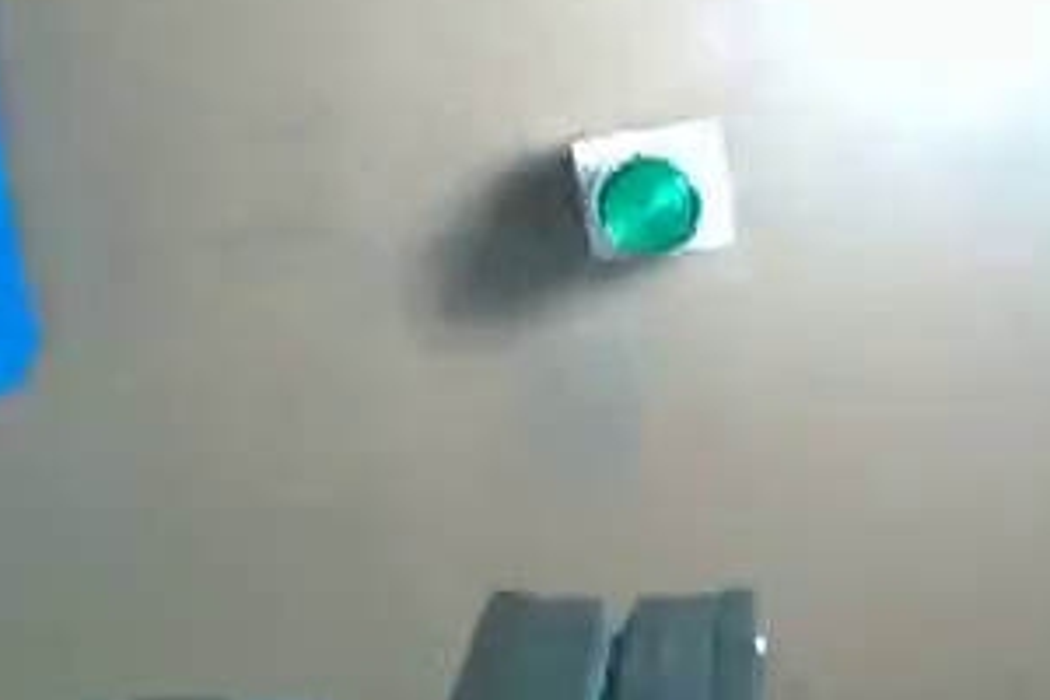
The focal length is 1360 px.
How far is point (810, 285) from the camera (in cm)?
38.7
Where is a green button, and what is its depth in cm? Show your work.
Location: (645, 208)
Edges: (596, 206), (701, 206)
Apparent size = 701 − 596 = 105 px
True size ≈ 2.4 cm
Distance = focal length × true size ÷ apparent size = 1360 × 2.4 ÷ 105 = 31.1 cm
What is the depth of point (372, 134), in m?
0.38
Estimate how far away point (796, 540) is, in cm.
39.9
